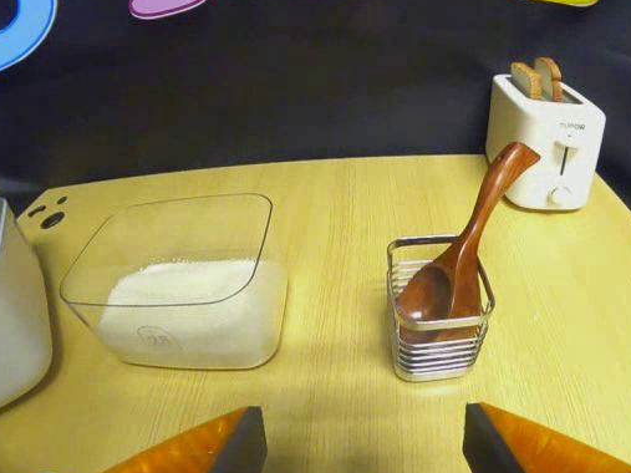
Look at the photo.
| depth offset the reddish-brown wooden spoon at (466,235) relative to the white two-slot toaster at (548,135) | -10.2 centimetres |
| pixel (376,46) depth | 50.7 centimetres |
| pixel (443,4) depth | 44.1 centimetres |
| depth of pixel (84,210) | 65.8 centimetres |
